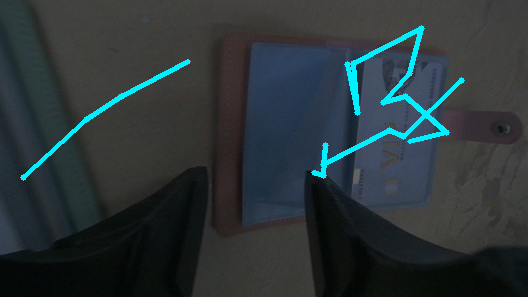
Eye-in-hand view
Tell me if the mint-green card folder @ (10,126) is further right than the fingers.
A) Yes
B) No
B) No
